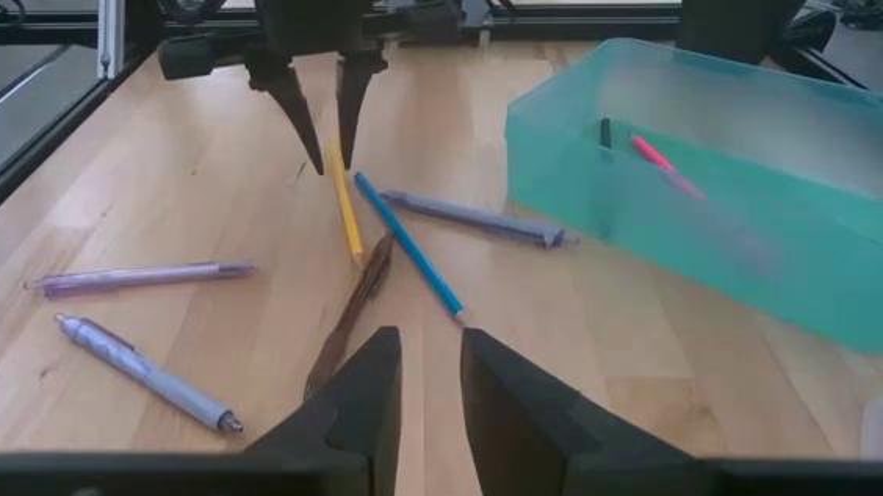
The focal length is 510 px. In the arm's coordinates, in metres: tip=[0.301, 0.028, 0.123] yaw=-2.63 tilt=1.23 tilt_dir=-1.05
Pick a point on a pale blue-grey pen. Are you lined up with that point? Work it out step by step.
Pale blue-grey pen: pixel (105, 345)
Where the gripper would land if lowered vertically: below the picture
Gap right in the picture ≈ -0.164 m
Gap up in the picture ≈ 0.118 m
Picture right, in the arm's axes = (cos(yaw), sin(yaw)) = (cos(-2.63), sin(-2.63)) = (-0.872, -0.490)
Picture up, in the arm's axes = (-sin(yaw), cos(yaw)) = (0.490, -0.872)
Move = gap right × picture right + gap up × picture up = -0.164 × (-0.872, -0.490) + 0.118 × (0.490, -0.872) = (0.201, -0.023) m
Target = tip + move = (0.301, 0.028) + (0.201, -0.023) = (0.502, 0.005) m
Length of the move = √(0.201² + (-0.023)²) = 0.202 m
Lined up (within 0.02 m)? 0.202 ≥ 0.02, so no
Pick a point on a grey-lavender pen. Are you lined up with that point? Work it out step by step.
Grey-lavender pen: pixel (88, 282)
Where the gripper would land if lowered vertically: below the picture
Gap right in the picture ≈ -0.198 m
Gap up in the picture ≈ 0.171 m
Picture right, in the arm's axes = (cos(yaw), sin(yaw)) = (cos(-2.63), sin(-2.63)) = (-0.872, -0.490)
Picture up, in the arm's axes = (-sin(yaw), cos(yaw)) = (0.490, -0.872)
Move = gap right × picture right + gap up × picture up = -0.198 × (-0.872, -0.490) + 0.171 × (0.490, -0.872) = (0.256, -0.052) m
Target = tip + move = (0.301, 0.028) + (0.256, -0.052) = (0.557, -0.024) m
Length of the move = √(0.256² + (-0.052)²) = 0.261 m
Lined up (within 0.02 m)? 0.261 ≥ 0.02, so no
